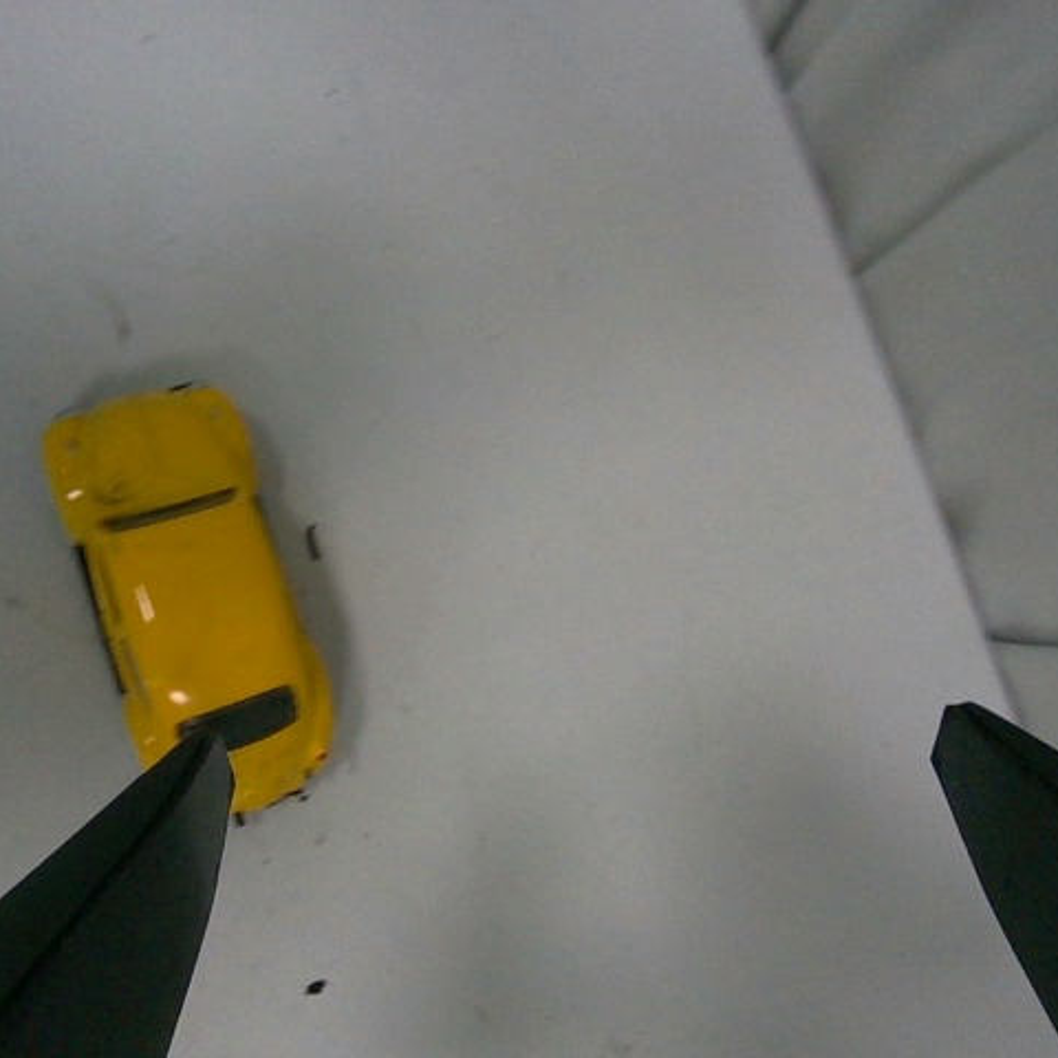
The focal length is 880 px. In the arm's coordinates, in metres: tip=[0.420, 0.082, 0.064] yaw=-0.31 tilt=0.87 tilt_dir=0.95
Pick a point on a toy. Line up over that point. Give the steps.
Toy: pixel (184, 583)
Where the gripper would land: (327, 768)
Gap right in the picture: about -0.038 m
Gap up in the picture: about 0.037 m
Picture right, in the arm's axes = (cos(yaw), sin(yaw)) = (cos(-0.31), sin(-0.31)) = (0.952, -0.305)
Picture up, in the arm's axes = (-sin(yaw), cos(yaw)) = (0.305, 0.952)
Move = gap right * picture right + gap up * picture up = -0.038 * (0.952, -0.305) + 0.037 * (0.305, 0.952) = (-0.025, 0.047) m
New position = tip + move = (0.420, 0.082) + (-0.025, 0.047) = (0.395, 0.129) m
Distance to move = sqrt((-0.025)^2 + 0.047^2) = 0.053 m
Already lined up (within 0.02 m)? 0.053 >= 0.02, so no
